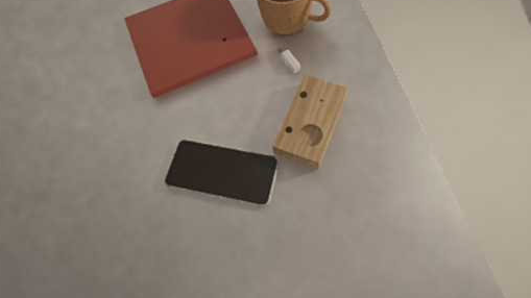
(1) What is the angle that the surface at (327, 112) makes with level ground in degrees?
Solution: 0 deg
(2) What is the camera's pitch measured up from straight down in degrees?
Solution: 22 deg
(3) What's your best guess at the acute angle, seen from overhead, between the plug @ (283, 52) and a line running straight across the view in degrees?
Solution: 59 deg
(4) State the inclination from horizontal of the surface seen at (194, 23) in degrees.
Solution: 0 deg
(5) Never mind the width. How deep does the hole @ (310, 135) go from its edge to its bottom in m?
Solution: 0.01m
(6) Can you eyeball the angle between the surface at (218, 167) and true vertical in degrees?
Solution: 90 deg
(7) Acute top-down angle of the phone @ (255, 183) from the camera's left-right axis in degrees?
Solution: 14 deg
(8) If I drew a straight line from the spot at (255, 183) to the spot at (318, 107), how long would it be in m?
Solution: 0.14m
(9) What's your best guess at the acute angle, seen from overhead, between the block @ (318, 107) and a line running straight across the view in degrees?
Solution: 67 deg
